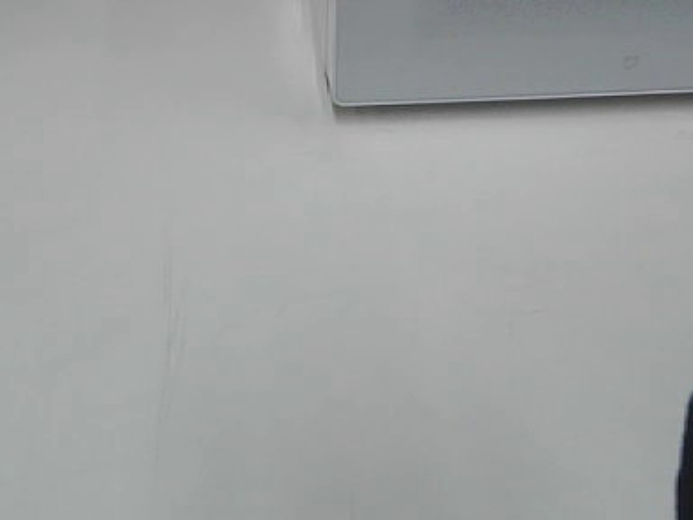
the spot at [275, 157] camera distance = 0.544 m.
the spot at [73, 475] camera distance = 0.405 m.
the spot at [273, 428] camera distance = 0.421 m.
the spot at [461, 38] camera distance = 0.522 m.
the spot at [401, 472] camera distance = 0.407 m.
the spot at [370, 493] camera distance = 0.401 m.
